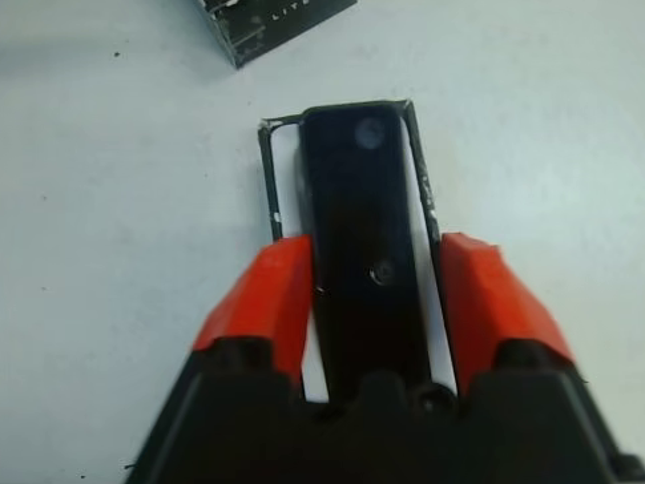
**How far does the camera sit from the surface at x=99, y=130? Answer in inches.**
6.4 inches

**Checking: how far is the surface at x=439, y=201 from my camera right now? Answer in inches.**
5.6 inches

**Is the distance from the camera to the surface at x=43, y=392 smaller than the distance from the camera to the surface at x=258, y=464? Reply YES or NO.**
NO

**How much distance separates the camera from the surface at x=63, y=305? Answer in inches.**
5.8 inches

